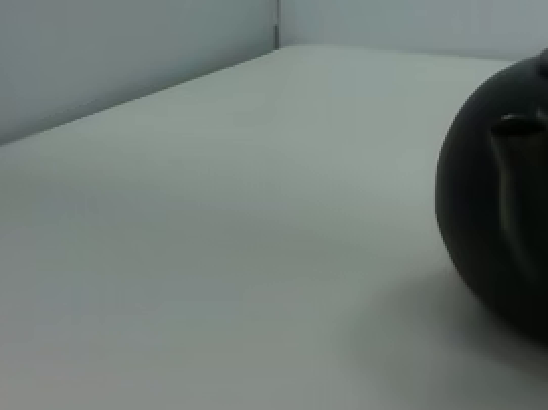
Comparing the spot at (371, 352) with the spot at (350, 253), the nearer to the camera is the spot at (371, 352).
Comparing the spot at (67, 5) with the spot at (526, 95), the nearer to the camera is the spot at (526, 95).
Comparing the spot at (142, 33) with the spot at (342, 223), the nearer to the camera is the spot at (342, 223).
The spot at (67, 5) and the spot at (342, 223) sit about 24.7 centimeters from each other.
